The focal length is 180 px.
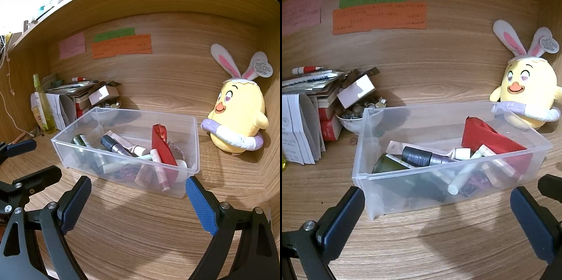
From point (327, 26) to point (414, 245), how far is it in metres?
0.435

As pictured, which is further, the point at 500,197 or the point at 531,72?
the point at 531,72

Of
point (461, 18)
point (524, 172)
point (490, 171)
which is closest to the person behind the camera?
point (490, 171)

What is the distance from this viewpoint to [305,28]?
0.910 ft

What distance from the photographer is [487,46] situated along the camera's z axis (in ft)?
1.244

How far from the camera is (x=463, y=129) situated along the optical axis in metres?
0.349

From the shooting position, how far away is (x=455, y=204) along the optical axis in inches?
8.73

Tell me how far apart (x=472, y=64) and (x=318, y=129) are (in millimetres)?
379

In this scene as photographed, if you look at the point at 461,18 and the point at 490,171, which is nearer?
the point at 490,171

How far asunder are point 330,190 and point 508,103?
371mm

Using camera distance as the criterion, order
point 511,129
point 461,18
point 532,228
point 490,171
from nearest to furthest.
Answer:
point 532,228 < point 490,171 < point 511,129 < point 461,18

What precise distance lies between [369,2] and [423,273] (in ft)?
1.526

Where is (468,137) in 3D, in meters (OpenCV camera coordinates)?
(0.080, -0.005, 0.299)

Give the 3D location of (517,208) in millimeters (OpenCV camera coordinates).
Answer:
(58, 43, 92)

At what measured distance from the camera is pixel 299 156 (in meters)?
0.269

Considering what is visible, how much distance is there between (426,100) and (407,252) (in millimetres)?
349

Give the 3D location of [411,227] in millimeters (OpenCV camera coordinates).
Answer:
(-14, 104, 195)

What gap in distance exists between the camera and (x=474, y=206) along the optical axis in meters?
0.218

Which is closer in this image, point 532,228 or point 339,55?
point 532,228

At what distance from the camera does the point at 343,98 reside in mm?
316

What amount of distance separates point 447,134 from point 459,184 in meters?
0.160

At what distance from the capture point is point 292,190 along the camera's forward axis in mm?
229

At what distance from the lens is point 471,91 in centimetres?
44.3
